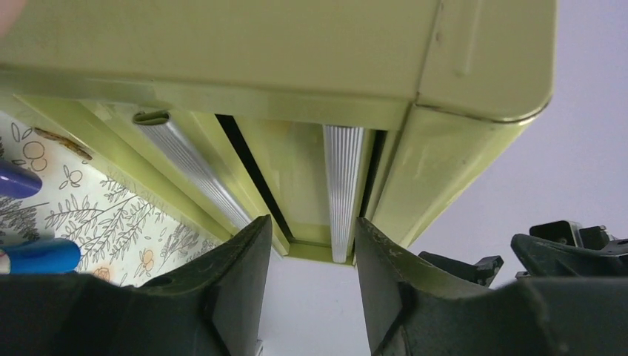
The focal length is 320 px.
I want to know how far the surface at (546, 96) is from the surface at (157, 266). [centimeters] 24.9
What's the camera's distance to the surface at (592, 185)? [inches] 18.9
